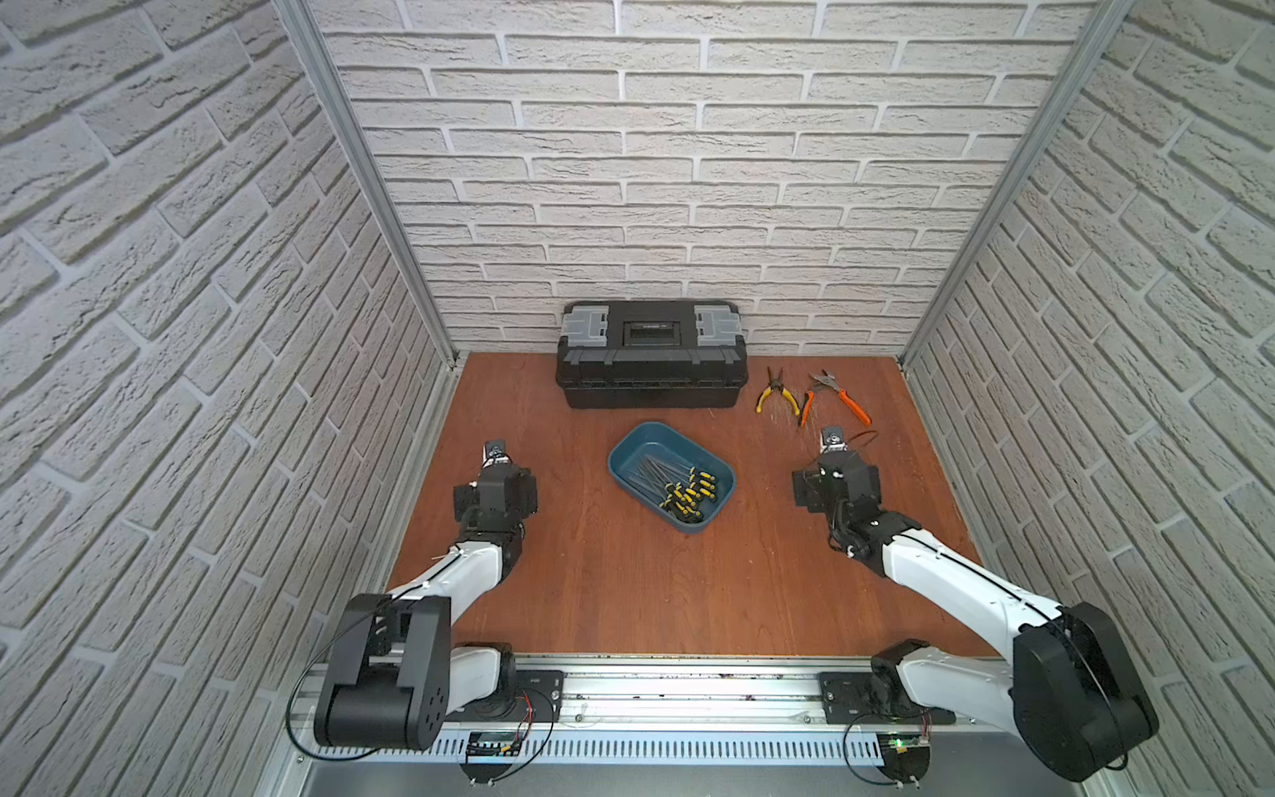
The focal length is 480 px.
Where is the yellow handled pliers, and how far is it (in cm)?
(777, 384), 118.0 cm
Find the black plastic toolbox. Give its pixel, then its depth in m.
(611, 354), 0.994 m
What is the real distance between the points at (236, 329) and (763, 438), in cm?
92.1
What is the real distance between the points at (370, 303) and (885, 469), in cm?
109.8
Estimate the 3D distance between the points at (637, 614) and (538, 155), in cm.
84.2
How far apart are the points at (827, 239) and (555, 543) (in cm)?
83.6
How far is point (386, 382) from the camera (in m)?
0.983
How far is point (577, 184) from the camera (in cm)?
92.1
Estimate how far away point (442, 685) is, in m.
0.451
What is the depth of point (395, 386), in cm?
102.1
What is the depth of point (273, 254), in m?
0.680
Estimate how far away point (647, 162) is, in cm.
90.1
